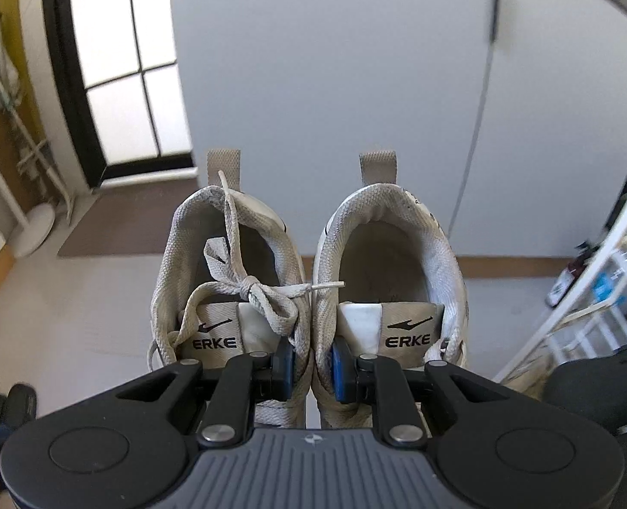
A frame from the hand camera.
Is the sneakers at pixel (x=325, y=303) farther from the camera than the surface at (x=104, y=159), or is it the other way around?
surface at (x=104, y=159)
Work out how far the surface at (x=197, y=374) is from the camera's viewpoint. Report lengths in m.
0.081
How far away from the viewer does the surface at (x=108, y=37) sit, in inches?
27.2
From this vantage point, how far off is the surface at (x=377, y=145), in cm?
48.7
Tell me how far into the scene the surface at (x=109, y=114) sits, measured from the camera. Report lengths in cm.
88.8
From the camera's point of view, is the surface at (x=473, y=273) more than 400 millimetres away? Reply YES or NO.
YES
